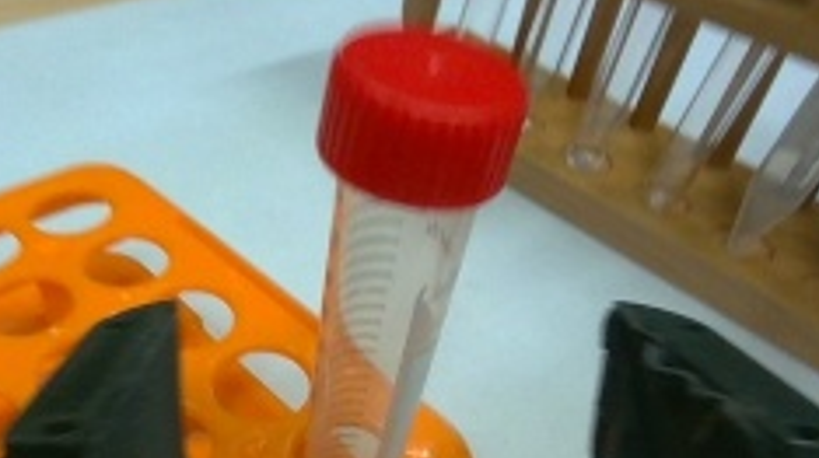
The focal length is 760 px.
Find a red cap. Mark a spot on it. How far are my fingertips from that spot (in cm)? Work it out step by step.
Where the fingertips would meet: at (386, 383), depth ≈ 11.4 cm
Red cap: at (428, 96), depth ≈ 7.5 cm
Forward = object depth - fingertip depth = 7.5 - 11.4 = -3.9 cm
Right of the fingertips ≈ 0.1 cm
Down from the fingertips ≈ -3.1 cm
Total distance = √(forward² + right² + down²) = √((-3.9)² + 0.1² + (-3.1)²) = 5.0 cm
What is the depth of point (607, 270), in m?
0.250
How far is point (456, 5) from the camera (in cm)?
40.2
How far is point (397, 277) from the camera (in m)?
0.090
